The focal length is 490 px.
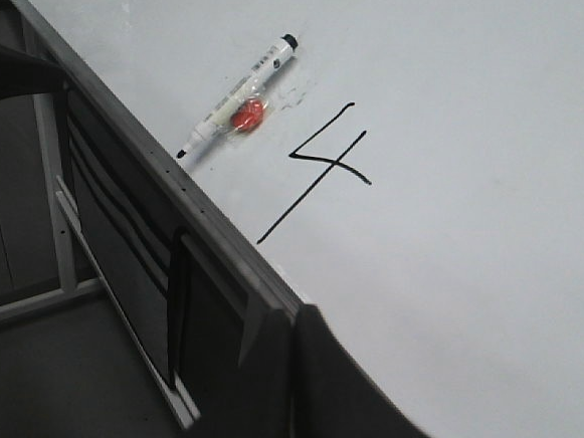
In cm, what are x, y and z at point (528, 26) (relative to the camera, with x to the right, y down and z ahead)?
(14.8, -12.1, 30.9)

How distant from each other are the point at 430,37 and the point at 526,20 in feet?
0.197

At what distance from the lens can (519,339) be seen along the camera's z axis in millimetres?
242

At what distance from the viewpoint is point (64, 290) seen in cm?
131.7

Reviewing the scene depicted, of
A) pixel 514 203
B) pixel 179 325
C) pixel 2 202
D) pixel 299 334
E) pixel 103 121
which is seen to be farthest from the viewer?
pixel 2 202

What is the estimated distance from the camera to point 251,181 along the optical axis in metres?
0.368

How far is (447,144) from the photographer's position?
30.3cm

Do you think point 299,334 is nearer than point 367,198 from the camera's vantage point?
Yes

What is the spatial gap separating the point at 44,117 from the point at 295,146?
79.6 cm

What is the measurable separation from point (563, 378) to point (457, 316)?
5.3cm

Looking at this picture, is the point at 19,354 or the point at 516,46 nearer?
the point at 516,46

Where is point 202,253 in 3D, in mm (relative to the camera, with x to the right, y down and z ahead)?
(-76, 29, 419)

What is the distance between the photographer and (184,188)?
39.5 cm

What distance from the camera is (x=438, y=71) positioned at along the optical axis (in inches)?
12.92

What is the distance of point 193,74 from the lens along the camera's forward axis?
0.454m

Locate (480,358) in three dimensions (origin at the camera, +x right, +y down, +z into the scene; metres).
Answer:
(0.094, 0.069, 0.246)

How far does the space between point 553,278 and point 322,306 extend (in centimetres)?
12.5

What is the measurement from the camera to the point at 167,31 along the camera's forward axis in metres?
0.505

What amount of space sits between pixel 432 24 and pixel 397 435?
0.336 metres

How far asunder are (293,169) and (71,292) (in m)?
1.162

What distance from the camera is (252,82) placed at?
0.382 meters

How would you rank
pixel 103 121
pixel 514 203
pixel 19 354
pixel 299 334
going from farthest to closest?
pixel 19 354 → pixel 103 121 → pixel 514 203 → pixel 299 334

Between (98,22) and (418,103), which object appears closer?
(418,103)
